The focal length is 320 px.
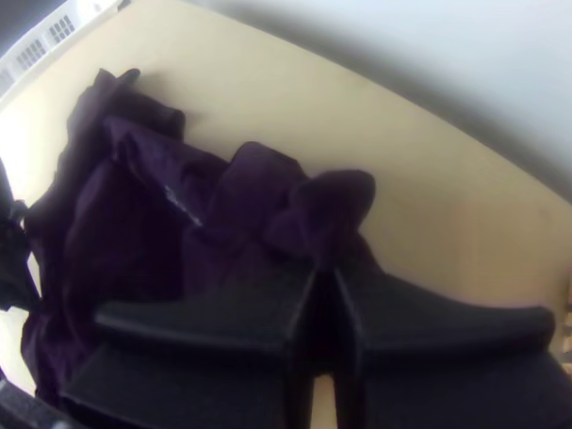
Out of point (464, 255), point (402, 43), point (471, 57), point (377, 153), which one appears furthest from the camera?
point (402, 43)

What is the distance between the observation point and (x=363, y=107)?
38.1 cm

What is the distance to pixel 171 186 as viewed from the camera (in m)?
0.29

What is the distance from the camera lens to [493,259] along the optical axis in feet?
0.94

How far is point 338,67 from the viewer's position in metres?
0.42

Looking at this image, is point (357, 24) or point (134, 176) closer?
point (134, 176)

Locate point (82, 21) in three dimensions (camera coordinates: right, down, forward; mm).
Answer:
(-712, -603, 779)

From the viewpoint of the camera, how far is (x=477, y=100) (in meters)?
0.49

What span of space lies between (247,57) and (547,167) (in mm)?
579

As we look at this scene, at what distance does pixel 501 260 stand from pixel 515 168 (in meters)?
0.13

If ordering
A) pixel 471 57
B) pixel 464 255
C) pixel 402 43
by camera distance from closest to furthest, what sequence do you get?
pixel 464 255 → pixel 471 57 → pixel 402 43

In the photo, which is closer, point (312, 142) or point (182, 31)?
point (312, 142)

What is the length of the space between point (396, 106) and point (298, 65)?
0.498ft

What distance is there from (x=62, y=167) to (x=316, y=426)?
0.38 m

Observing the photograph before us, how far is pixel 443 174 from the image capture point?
333mm

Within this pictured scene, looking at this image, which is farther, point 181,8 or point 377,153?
point 181,8

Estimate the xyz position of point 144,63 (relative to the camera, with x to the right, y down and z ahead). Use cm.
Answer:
(-24.6, -24.2, 46.4)

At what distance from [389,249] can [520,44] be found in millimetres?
384

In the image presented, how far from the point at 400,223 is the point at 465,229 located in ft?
0.24

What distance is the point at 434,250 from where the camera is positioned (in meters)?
0.30

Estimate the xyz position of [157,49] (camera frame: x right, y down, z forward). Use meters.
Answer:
(-0.231, -0.274, 0.476)

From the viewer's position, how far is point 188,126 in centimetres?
39.3

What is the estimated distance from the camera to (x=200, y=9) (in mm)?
523
